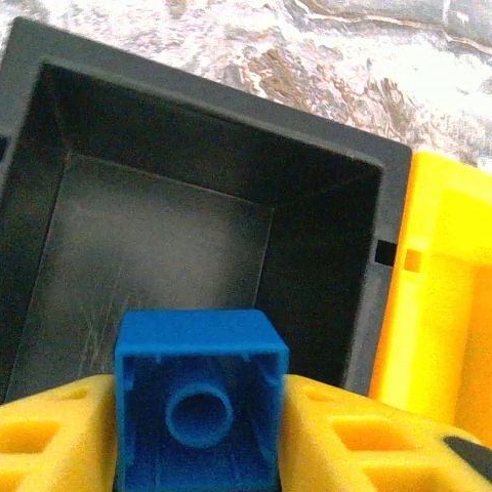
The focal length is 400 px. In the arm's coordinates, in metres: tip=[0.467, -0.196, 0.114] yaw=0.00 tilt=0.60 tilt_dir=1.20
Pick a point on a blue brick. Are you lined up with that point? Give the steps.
Blue brick: pixel (199, 405)
Going straight down, the gripper lands at: (196, 397)
Gap right in the image ≈ -0.001 m
Gap up in the image ≈ 0.000 m
Image right, in the arm's axes = (cos(yaw), sin(yaw)) = (cos(0.00), sin(0.00)) = (1.000, 0.000)
Image up, in the arm's axes = (-sin(yaw), cos(yaw)) = (0.000, 1.000)
Move = gap right × image right + gap up × image up = -0.001 × (1.000, 0.000) + 0.000 × (0.000, 1.000) = (-0.001, 0.000) m
Target = tip + move = (0.467, -0.196) + (-0.001, 0.000) = (0.466, -0.196) m
Distance to move = √((-0.001)² + 0.000²) = 0.001 m
Lined up (within 0.02 m)? 0.001 < 0.02, so yes
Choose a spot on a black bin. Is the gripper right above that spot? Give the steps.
Black bin: pixel (206, 97)
Going straight down, the gripper lands at: (196, 397)
Gap right in the image ≈ 0.005 m
Gap up in the image ≈ 0.078 m
Image right, in the arm's axes = (cos(yaw), sin(yaw)) = (cos(0.00), sin(0.00)) = (1.000, 0.000)
Image up, in the arm's axes = (-sin(yaw), cos(yaw)) = (0.000, 1.000)
Move = gap right × image right + gap up × image up = 0.005 × (1.000, 0.000) + 0.078 × (0.000, 1.000) = (0.005, 0.078) m
Target = tip + move = (0.467, -0.196) + (0.005, 0.078) = (0.472, -0.118) m
Distance to move = √(0.005² + 0.078²) = 0.078 m
Lined up (within 0.02 m)? 0.078 ≥ 0.02, so no
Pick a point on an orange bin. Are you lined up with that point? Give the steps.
Orange bin: pixel (462, 287)
Going straight down, the gripper lands at: (196, 397)
Gap right in the image ≈ 0.167 m
Gap up in the image ≈ 0.026 m
Image right, in the arm's axes = (cos(yaw), sin(yaw)) = (cos(0.00), sin(0.00)) = (1.000, 0.000)
Image up, in the arm's axes = (-sin(yaw), cos(yaw)) = (0.000, 1.000)
Move = gap right × image right + gap up × image up = 0.167 × (1.000, 0.000) + 0.026 × (0.000, 1.000) = (0.167, 0.026) m
Target = tip + move = (0.467, -0.196) + (0.167, 0.026) = (0.634, -0.170) m
Distance to move = √(0.167² + 0.026²) = 0.169 m
Lined up (within 0.02 m)? 0.169 ≥ 0.02, so no
